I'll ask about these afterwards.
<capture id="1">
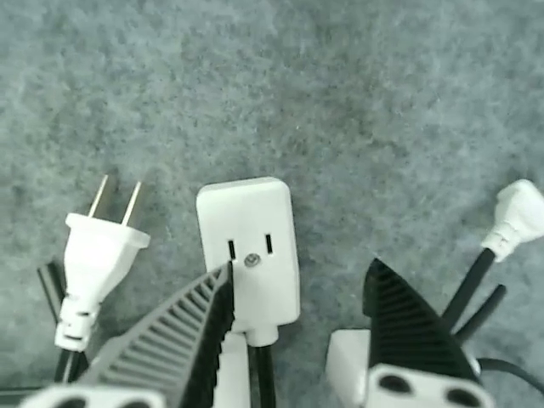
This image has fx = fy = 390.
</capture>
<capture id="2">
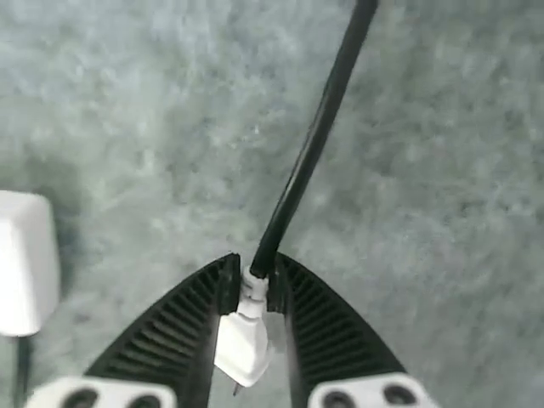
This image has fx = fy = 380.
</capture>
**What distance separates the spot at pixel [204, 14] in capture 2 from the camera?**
Somewhere near 4.7 in.

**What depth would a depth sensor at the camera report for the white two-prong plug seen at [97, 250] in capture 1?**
The white two-prong plug seen at [97, 250] in capture 1 sits about 4.9 in away.

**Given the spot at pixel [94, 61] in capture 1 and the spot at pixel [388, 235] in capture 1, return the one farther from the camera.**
The spot at pixel [388, 235] in capture 1, by depth.

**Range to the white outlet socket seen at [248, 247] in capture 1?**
The depth is 5.2 in.

